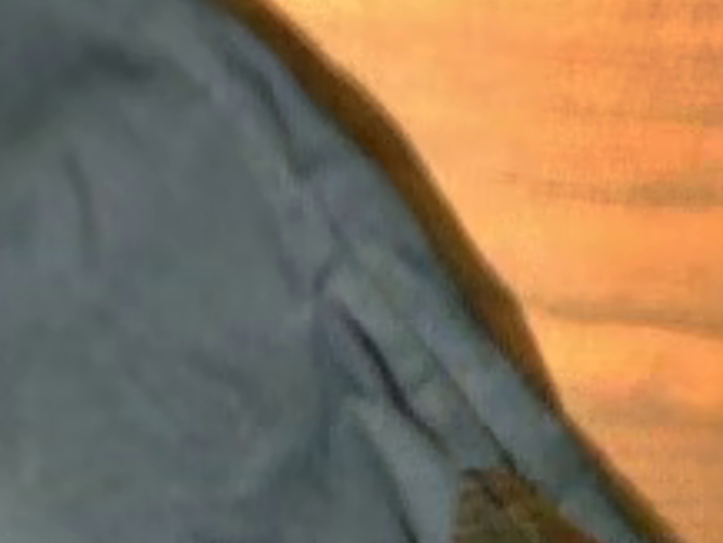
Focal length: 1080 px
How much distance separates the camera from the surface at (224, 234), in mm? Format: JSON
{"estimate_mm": 228}
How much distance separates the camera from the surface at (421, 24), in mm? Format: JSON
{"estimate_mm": 215}
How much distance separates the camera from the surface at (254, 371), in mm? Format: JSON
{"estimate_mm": 238}
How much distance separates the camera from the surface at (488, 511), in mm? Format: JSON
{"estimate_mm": 94}
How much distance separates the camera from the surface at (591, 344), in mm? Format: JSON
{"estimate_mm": 239}
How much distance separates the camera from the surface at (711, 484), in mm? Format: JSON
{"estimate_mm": 251}
